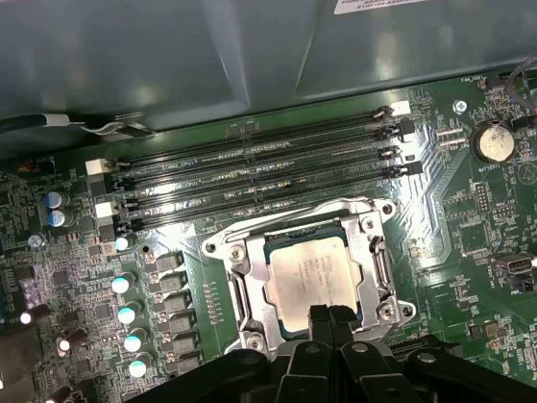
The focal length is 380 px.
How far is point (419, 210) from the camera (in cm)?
20.6
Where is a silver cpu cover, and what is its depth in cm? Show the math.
Location: (340, 267)
Opposite edges: (232, 293), (389, 262)
Apparent span = sqrt((389 - 232)**2 + (293 - 262)**2) = 160 px
Actual span ~ 8.2 cm
Depth = focal length * actual span / apparent span = 380 * 8.2 / 160 = 19.5 cm
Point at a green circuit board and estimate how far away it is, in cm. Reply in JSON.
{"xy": [468, 211], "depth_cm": 20.9}
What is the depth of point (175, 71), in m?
0.126
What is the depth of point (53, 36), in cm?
8.8
